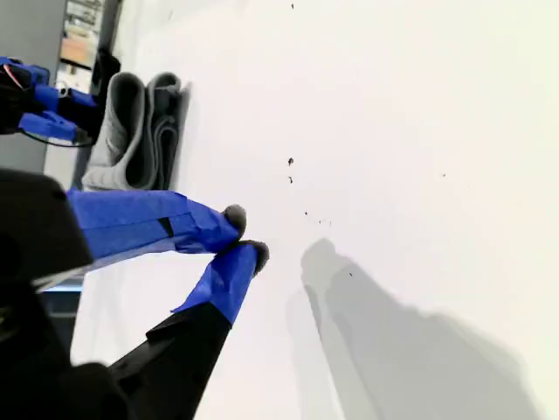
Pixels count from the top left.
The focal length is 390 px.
Tell me by how much the spot at (157, 52) is farther from the camera than the spot at (470, 292). Give it in centimeters. 32.0 cm
How much greater is the camera distance to the spot at (282, 199) than to the spot at (330, 254) (centimeters)? 3.2 cm
Of the spot at (405, 25) and the spot at (532, 245), which has the smaller depth? the spot at (532, 245)
Work out how far the spot at (241, 176) is from the camera's viewpoint. Give it in centimeters. 21.3 cm
